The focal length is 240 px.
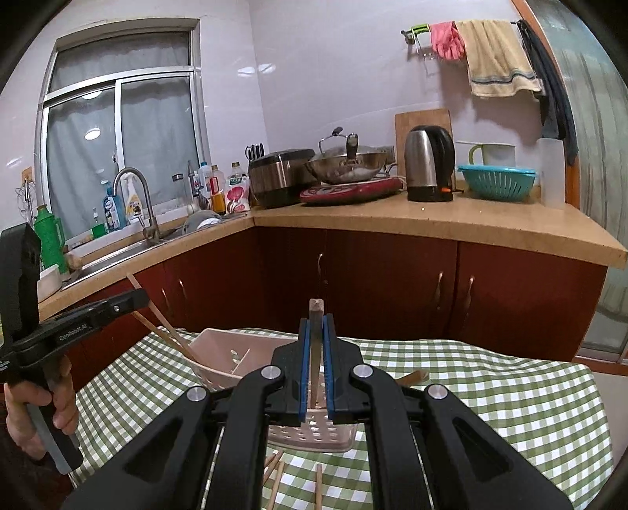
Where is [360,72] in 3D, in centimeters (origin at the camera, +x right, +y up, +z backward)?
(22.1, 94.4, -88.8)

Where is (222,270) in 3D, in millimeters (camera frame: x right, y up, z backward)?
(-339, -18, -833)

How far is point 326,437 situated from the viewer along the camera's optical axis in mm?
220

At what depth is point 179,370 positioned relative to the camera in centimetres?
40.3

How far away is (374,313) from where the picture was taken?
25.99 inches

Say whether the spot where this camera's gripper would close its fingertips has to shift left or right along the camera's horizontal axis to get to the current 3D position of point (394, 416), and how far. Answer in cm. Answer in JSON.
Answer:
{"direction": "right", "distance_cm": 2.1}

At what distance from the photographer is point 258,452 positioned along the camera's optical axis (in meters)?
0.045

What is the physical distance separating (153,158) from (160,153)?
57 mm

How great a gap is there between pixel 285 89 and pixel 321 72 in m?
0.310

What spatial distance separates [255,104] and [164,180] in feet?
2.646

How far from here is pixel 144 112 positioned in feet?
3.302

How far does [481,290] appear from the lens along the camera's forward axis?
16.76 inches

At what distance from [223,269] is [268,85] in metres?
1.330

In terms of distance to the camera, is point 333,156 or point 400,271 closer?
point 400,271

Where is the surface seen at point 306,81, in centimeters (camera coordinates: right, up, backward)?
(-5.2, 106.4, -110.5)

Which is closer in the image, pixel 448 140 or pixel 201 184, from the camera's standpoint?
pixel 448 140

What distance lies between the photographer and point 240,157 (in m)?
1.385

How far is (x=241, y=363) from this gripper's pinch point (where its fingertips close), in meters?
0.168

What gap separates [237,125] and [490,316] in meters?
1.631

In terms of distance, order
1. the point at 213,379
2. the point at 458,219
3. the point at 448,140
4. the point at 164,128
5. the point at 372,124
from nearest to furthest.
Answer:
the point at 213,379 → the point at 458,219 → the point at 448,140 → the point at 372,124 → the point at 164,128

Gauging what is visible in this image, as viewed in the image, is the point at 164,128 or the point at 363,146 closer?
the point at 363,146

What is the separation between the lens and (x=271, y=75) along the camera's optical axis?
4.074 ft

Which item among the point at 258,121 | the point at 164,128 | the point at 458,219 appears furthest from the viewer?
the point at 258,121

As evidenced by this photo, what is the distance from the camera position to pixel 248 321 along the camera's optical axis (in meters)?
0.934

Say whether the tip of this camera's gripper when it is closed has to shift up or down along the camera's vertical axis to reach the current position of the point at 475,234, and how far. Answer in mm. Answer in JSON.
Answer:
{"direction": "up", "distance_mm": 94}

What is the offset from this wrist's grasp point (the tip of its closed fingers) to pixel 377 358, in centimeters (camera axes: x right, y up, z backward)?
(10.6, -12.5, -25.6)

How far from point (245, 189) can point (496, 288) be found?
1.109m
